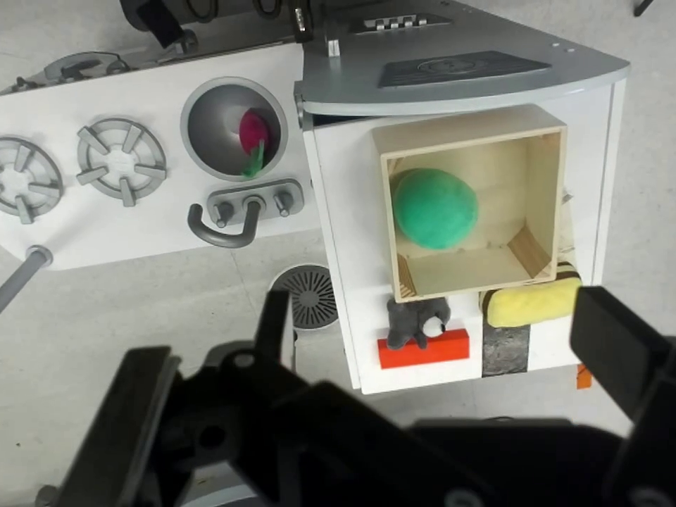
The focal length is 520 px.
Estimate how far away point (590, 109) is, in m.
0.408
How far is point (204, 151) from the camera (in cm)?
80.9
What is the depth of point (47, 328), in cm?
151.0
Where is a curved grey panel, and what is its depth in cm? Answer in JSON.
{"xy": [462, 85], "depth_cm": 38.0}
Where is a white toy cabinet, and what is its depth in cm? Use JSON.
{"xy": [353, 282], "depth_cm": 48.9}
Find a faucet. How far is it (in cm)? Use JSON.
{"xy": [243, 239], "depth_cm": 72.9}
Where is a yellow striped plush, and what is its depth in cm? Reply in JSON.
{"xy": [534, 303], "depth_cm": 45.0}
